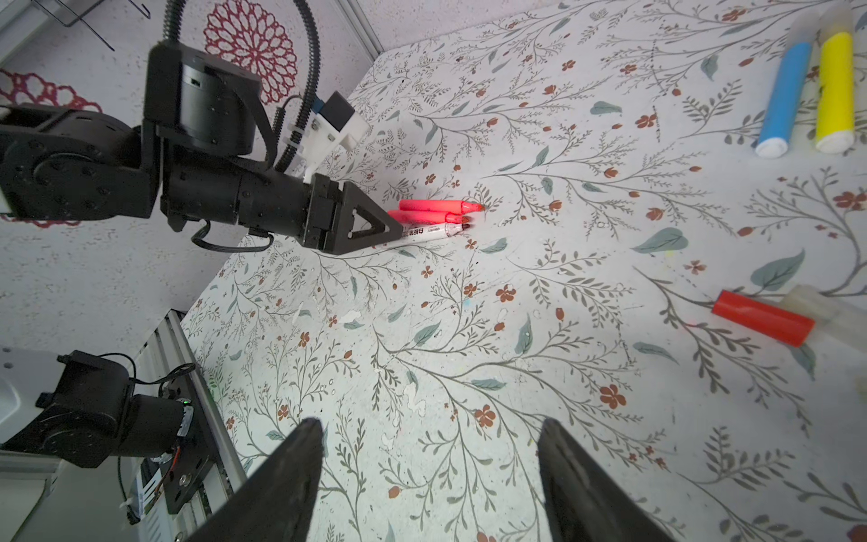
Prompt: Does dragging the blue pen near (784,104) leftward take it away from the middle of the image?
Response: no

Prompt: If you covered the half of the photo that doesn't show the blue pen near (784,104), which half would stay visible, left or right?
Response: right

